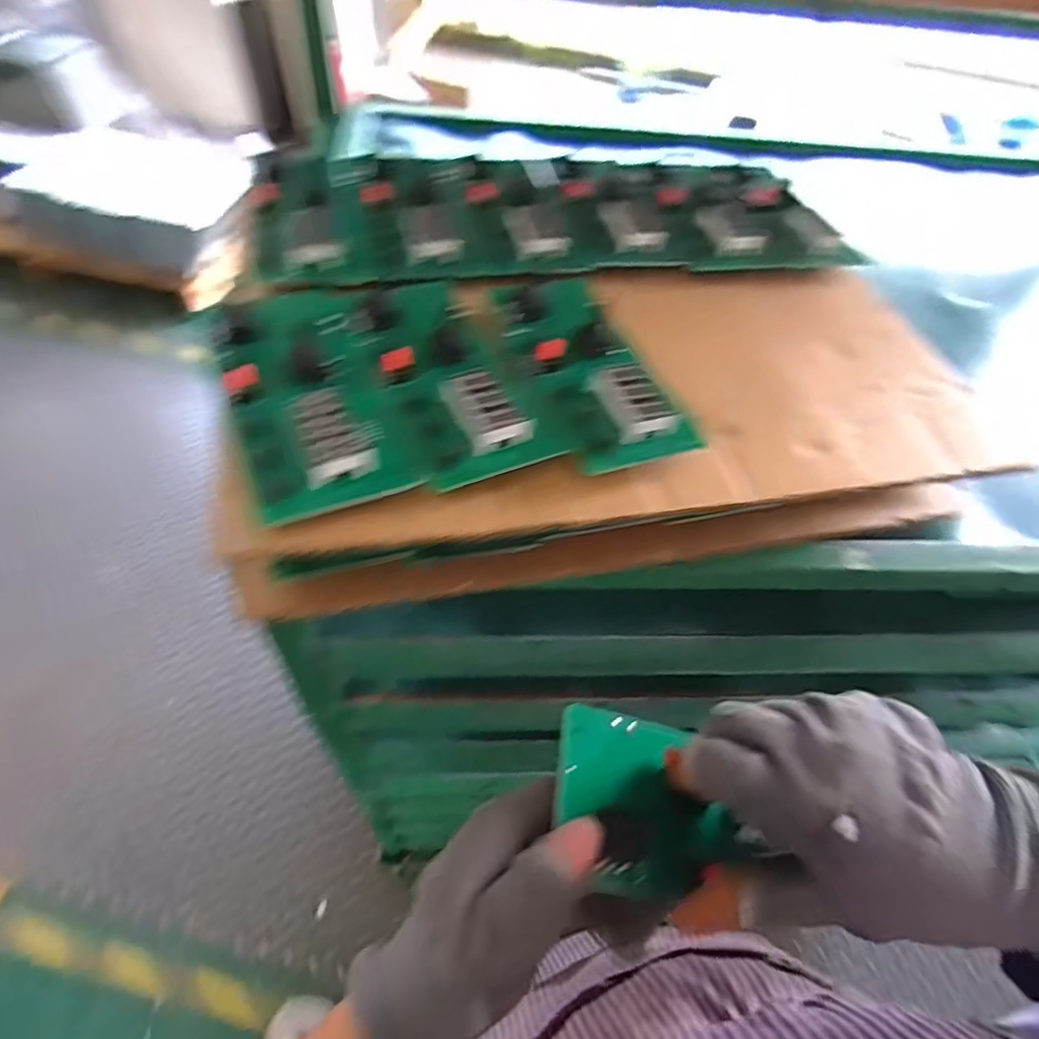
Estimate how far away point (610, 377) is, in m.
0.296
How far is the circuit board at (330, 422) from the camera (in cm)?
27.2
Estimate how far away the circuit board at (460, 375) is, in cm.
28.9
